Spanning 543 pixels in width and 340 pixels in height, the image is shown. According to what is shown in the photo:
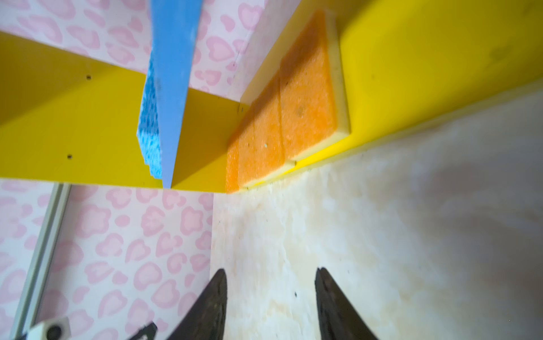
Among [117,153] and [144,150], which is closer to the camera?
[144,150]

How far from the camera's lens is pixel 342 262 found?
0.16m

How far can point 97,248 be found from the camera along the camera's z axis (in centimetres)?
53.1

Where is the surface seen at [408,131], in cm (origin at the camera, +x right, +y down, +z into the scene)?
(8.7, -2.3, 11.9)

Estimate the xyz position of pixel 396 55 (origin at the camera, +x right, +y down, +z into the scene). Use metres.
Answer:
(0.083, -0.071, 0.125)

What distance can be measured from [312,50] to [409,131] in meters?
0.11

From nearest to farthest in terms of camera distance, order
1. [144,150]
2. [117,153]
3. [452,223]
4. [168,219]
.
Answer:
1. [452,223]
2. [144,150]
3. [117,153]
4. [168,219]

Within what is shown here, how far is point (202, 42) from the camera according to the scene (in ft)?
1.61

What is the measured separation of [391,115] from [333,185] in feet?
0.24

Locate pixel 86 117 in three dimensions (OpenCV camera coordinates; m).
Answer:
(-0.293, -0.080, 0.303)

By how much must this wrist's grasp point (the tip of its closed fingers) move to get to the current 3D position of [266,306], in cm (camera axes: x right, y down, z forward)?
(-0.4, 12.3, 16.5)

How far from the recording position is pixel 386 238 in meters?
0.13

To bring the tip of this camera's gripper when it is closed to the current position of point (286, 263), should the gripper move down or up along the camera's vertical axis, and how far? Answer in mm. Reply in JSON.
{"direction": "down", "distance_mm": 54}

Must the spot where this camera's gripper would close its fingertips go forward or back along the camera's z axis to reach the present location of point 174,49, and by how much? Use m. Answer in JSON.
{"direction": "back", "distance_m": 0.033}

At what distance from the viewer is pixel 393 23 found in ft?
0.42

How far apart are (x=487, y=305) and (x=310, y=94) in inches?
6.34

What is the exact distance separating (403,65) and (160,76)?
0.453 ft

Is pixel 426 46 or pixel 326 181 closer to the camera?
pixel 426 46

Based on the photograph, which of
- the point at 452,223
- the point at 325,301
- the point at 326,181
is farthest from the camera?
the point at 326,181

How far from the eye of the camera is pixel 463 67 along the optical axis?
94 millimetres

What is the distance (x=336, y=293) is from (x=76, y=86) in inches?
17.43

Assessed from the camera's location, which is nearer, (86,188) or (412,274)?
(412,274)

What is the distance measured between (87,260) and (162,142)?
0.62 metres

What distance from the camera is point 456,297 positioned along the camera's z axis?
97mm

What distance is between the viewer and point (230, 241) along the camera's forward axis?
0.43 metres

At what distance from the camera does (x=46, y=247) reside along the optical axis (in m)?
0.46

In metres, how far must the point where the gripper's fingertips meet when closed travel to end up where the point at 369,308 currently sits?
0.09
